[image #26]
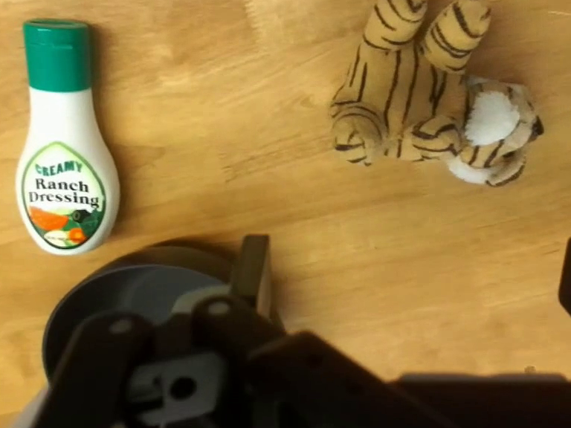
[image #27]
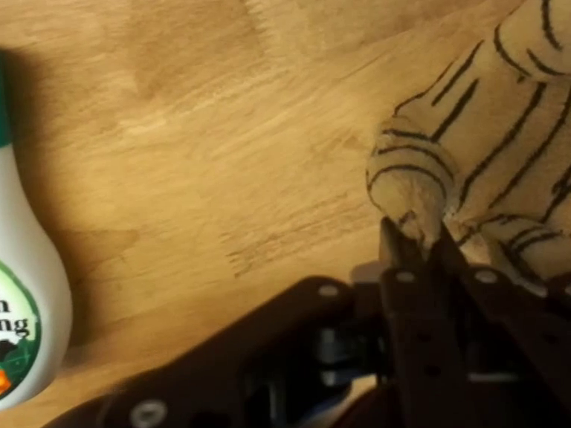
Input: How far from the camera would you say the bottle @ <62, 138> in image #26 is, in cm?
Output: 34.3
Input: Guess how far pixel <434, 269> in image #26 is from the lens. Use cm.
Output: 41.1
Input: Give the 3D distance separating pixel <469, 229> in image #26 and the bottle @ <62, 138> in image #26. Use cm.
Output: 28.2
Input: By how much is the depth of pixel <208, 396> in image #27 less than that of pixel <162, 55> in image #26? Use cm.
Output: 26.4
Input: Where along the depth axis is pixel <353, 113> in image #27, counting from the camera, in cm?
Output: 21.9
